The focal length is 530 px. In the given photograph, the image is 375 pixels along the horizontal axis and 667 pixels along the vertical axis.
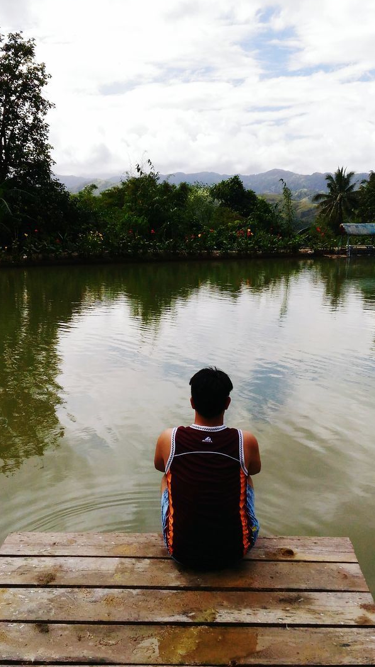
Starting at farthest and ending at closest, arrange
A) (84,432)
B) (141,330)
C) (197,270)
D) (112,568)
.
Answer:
(197,270) → (141,330) → (84,432) → (112,568)

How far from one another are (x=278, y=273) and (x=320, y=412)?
15.7 metres

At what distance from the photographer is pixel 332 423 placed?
4.75m

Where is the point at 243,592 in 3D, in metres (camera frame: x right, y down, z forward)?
(0.21, 0.98, 1.97)

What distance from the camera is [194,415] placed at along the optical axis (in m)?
5.02

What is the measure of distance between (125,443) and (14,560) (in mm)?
2130

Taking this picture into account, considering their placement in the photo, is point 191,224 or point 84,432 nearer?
point 84,432

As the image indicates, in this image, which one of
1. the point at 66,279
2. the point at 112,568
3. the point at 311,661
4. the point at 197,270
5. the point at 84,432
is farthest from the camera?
the point at 197,270

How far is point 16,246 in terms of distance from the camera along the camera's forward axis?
66.0ft

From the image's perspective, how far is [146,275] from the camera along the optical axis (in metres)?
18.5

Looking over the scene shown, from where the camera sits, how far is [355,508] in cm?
336

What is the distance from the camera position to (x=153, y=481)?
3662mm

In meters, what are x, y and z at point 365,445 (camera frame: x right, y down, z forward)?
(1.46, 0.92, 4.30)

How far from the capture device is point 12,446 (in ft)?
14.0

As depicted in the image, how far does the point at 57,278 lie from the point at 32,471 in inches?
536

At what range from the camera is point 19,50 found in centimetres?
2170

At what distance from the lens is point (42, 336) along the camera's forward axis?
8.33 metres

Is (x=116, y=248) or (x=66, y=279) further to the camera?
(x=116, y=248)

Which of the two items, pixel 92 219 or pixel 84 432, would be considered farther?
pixel 92 219

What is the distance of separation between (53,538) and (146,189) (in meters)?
24.7

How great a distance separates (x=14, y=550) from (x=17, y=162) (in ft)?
73.2

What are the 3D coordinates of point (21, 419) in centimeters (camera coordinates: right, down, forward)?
(-153, 79, 486)

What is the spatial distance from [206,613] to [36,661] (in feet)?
1.91
